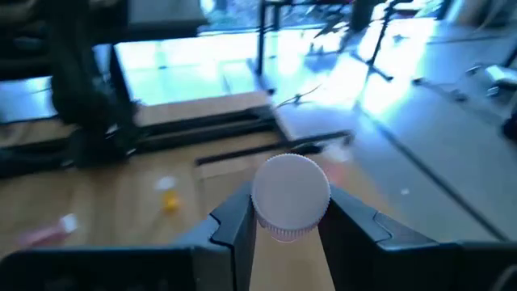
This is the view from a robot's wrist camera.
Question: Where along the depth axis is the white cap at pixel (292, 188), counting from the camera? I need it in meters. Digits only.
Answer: 0.086

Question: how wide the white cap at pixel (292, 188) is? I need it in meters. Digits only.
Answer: 0.027

